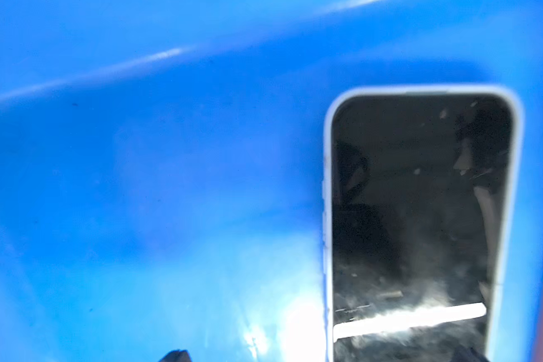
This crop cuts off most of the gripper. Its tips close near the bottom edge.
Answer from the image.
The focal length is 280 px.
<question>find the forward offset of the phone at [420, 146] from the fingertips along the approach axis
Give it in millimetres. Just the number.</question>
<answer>46</answer>
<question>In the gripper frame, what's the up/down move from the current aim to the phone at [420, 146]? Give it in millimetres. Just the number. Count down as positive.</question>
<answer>-55</answer>
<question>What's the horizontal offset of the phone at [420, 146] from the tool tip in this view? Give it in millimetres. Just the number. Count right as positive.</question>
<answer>44</answer>
